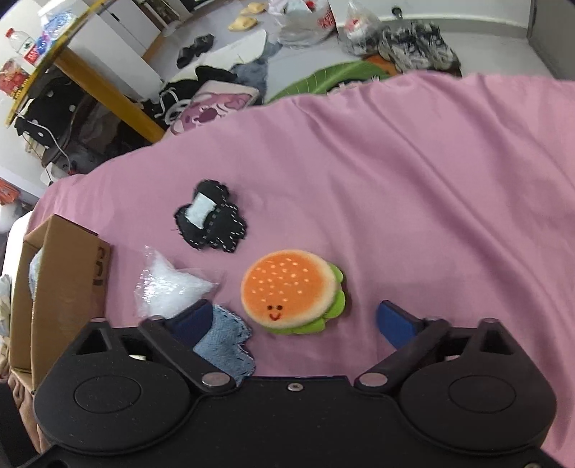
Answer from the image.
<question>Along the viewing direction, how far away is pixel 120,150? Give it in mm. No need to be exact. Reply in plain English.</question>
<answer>Pixel 120,150 lies at roughly 961 mm from the camera.</answer>
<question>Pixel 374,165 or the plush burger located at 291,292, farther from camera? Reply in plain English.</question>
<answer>Checking pixel 374,165 against the plush burger located at 291,292, the farther from the camera turns out to be pixel 374,165.</answer>
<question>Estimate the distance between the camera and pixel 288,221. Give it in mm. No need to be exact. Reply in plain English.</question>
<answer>Measured from the camera, pixel 288,221 is 186 mm away.</answer>
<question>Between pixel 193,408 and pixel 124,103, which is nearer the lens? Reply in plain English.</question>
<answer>Of pixel 124,103 and pixel 193,408, the lower depth value goes to pixel 193,408.</answer>
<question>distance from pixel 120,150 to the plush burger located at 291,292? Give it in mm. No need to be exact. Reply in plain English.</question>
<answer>The real-world distance between pixel 120,150 and the plush burger located at 291,292 is approximately 1207 mm.</answer>
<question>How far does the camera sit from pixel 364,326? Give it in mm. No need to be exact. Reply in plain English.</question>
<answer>The range from the camera to pixel 364,326 is 144 mm.</answer>
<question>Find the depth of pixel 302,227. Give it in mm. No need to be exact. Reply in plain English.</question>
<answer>The scene depth at pixel 302,227 is 179 mm.</answer>
